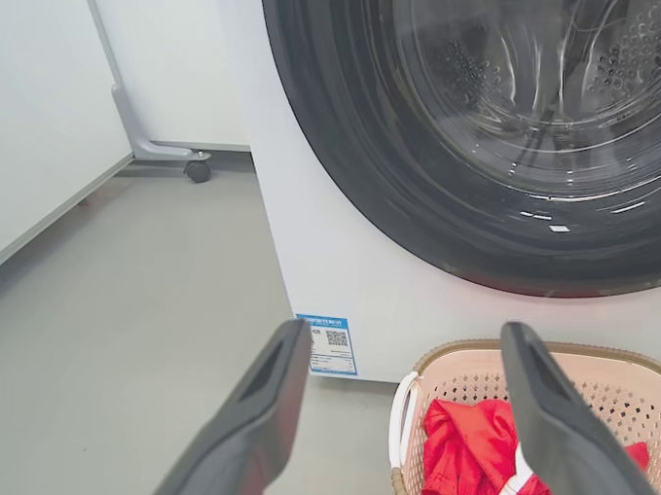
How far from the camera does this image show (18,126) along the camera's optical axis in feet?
3.117

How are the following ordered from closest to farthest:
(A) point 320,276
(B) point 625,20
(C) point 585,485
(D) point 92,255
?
(C) point 585,485 → (B) point 625,20 → (A) point 320,276 → (D) point 92,255

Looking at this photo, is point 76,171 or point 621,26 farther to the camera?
point 76,171

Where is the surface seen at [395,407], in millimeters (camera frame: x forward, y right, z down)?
(402, 56, 140)

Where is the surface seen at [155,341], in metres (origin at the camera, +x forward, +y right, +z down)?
(0.766, -0.261, 0.146)

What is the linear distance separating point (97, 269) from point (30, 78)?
1.186ft

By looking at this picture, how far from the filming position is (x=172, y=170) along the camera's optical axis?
1329 mm

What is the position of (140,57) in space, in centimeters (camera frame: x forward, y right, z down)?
(115.0, -40.4, -40.9)

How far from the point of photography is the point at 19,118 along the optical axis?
94.9 cm

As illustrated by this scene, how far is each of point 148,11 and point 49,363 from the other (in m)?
0.728

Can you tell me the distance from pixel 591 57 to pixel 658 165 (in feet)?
0.351

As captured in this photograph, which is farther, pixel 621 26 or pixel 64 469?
pixel 64 469

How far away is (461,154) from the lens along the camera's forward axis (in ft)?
1.398

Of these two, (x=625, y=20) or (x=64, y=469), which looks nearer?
(x=625, y=20)

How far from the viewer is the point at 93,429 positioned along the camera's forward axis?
2.093 feet

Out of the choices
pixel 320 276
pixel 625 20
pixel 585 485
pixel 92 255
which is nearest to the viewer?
pixel 585 485

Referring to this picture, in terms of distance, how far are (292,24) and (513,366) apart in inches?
13.56

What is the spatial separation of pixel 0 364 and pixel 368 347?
0.570 metres

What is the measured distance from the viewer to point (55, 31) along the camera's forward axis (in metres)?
1.019

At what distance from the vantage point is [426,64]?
1.324 feet

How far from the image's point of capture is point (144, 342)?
2.526ft

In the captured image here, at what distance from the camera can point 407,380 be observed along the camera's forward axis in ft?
1.431

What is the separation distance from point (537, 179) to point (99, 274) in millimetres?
815
